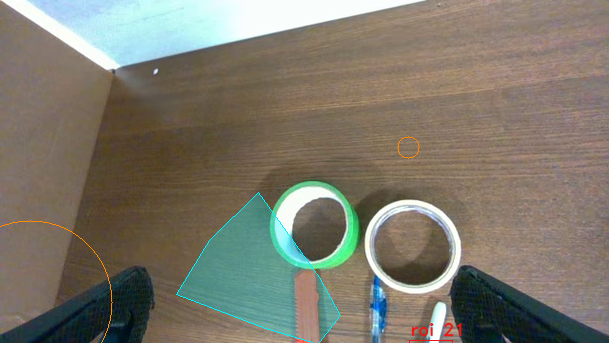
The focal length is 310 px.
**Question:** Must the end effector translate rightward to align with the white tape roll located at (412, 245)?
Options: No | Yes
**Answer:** Yes

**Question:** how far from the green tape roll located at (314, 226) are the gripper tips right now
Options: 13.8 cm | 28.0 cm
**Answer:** 28.0 cm

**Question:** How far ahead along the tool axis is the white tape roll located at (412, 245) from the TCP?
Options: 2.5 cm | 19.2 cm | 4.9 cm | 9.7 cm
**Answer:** 19.2 cm

